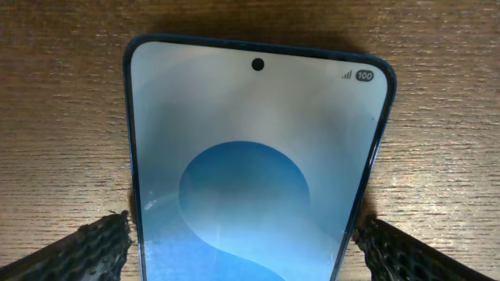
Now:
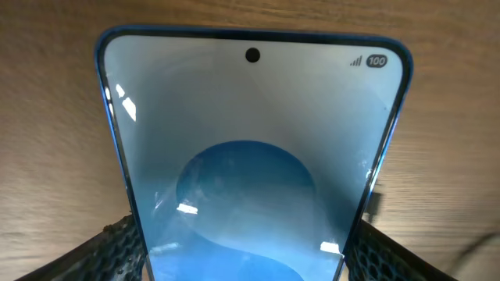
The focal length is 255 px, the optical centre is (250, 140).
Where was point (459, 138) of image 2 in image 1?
out of view
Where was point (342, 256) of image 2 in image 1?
moved
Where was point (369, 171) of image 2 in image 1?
moved
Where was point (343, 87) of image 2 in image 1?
moved
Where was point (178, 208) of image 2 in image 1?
moved
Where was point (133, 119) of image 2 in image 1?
moved
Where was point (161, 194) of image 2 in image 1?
moved
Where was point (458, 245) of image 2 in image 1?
out of view
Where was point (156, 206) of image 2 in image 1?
moved
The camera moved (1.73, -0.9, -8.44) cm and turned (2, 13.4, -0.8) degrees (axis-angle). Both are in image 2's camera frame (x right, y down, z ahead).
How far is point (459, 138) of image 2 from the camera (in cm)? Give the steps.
Match in image 1: out of view, so can't triangulate
Depth ~ 19.9 cm
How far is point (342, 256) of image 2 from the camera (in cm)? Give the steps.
Match in image 1: it moved, so can't triangulate
Depth ~ 8.8 cm
